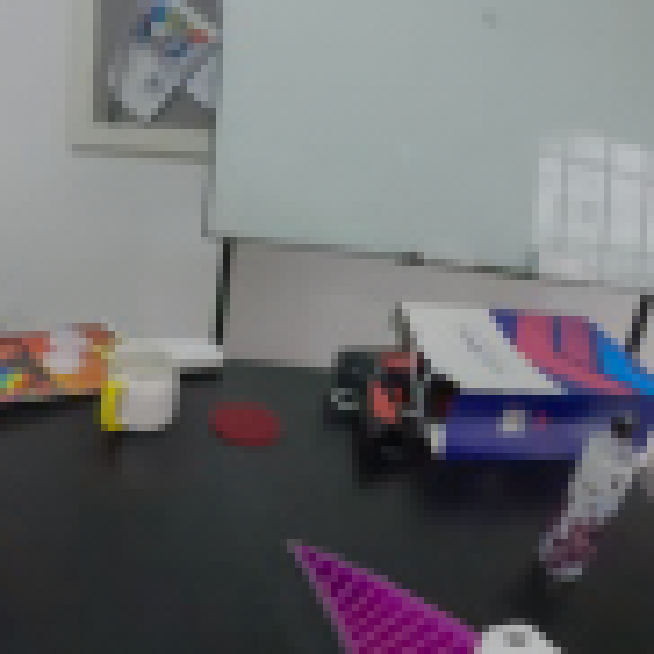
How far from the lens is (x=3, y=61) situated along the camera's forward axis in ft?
4.467

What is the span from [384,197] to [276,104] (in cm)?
27.3

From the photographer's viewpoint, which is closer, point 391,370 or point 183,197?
point 391,370

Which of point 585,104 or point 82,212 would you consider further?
point 82,212

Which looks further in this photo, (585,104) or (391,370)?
(585,104)

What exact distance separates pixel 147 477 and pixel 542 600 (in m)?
0.465

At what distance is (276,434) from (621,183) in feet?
3.316

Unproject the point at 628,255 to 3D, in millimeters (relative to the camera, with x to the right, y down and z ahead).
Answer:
(732, -157, 1350)

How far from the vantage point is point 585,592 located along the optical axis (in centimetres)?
61.7

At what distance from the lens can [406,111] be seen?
1.175m

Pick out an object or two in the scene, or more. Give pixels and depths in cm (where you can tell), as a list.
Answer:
- whiteboard (449, 32): 114.5 cm
- dark worktop (140, 521): 60.1 cm
- clear bottle (571, 513)

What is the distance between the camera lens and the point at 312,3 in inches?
42.92

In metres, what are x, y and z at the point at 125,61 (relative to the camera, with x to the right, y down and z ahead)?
(-0.467, -0.666, 1.407)

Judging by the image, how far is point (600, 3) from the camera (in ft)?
3.861

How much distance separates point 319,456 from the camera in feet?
2.559

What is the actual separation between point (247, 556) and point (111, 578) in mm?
137

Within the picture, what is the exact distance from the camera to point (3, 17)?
131.7 centimetres

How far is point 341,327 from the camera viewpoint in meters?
1.774
